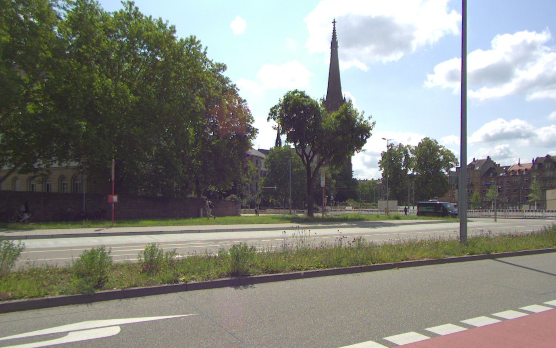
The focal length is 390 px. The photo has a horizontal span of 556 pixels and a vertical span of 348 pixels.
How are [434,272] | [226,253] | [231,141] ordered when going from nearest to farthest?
[226,253]
[434,272]
[231,141]

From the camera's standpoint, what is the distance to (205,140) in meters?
43.6

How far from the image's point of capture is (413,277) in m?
7.73

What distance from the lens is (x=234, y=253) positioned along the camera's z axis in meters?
6.89

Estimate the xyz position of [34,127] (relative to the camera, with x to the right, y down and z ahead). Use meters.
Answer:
(-16.54, -3.07, 25.57)

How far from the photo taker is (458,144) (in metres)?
12.7

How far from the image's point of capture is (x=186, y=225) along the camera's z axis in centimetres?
2084

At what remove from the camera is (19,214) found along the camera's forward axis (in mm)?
25801

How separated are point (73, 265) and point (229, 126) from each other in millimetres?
40756

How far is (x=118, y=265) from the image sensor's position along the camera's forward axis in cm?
729

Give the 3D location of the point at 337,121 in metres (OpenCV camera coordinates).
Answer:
(4.90, -4.15, 33.46)

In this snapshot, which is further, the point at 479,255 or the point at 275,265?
the point at 479,255

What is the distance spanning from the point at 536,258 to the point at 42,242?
16.1 metres

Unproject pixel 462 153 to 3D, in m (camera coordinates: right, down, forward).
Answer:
(5.66, -0.59, 12.69)

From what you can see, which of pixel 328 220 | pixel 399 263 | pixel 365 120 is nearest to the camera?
pixel 399 263

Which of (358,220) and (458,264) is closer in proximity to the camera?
(458,264)

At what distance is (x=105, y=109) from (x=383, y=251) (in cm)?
2616

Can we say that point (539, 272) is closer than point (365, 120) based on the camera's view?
Yes

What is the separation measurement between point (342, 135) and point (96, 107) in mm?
20478

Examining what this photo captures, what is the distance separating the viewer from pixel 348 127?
112 ft

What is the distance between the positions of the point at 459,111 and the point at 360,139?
20883 mm

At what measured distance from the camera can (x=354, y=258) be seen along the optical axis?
8678mm

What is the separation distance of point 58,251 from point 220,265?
21.1ft
